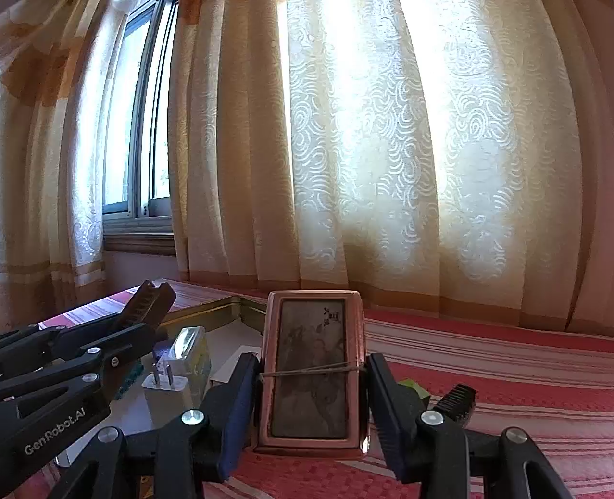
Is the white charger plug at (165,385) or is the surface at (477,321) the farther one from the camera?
the surface at (477,321)
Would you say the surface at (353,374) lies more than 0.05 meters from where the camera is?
yes
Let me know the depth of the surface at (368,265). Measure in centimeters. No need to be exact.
The surface at (368,265) sits about 51 centimeters away.
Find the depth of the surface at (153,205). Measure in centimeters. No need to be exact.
Around 91 centimeters.
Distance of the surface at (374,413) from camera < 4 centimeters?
no
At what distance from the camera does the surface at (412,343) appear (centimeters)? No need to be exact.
38 centimeters or so.
